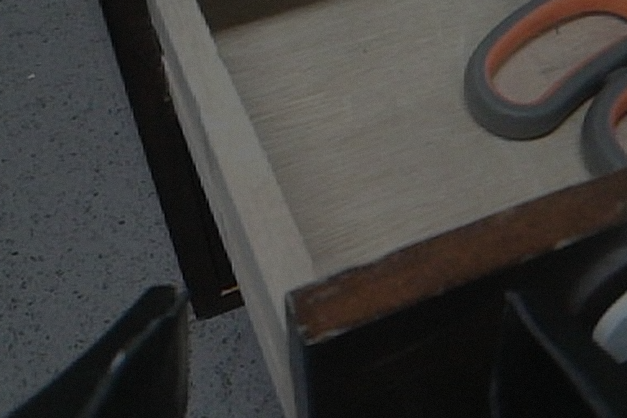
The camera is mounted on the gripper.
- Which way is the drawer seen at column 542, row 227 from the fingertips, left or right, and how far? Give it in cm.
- right: 2.9 cm
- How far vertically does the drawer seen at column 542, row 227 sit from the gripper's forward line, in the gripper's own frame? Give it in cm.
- up: 1.6 cm
